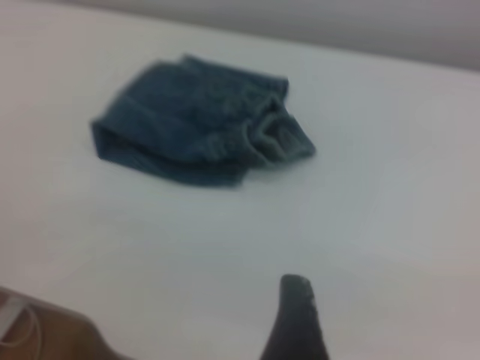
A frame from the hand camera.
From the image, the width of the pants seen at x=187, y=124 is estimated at 307mm.
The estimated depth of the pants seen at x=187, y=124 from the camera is 640mm.
